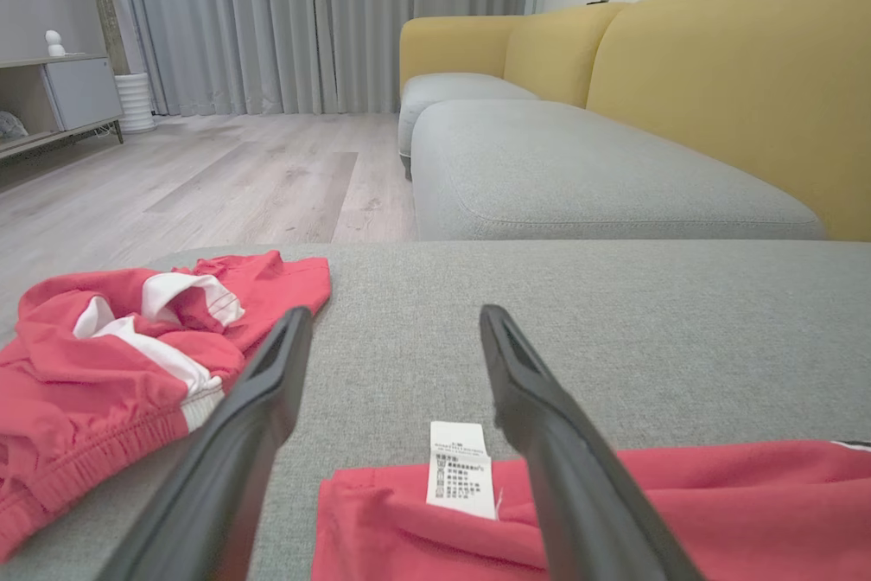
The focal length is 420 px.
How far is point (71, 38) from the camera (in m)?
2.485
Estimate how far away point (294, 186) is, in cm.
178.6
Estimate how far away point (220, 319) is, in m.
0.252
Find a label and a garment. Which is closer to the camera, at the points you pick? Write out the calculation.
Label: pixel (462, 469), depth ≈ 17.8 cm
Garment: pixel (708, 512), depth ≈ 15.1 cm
Depths: 15.1 < 17.8
Closer: garment
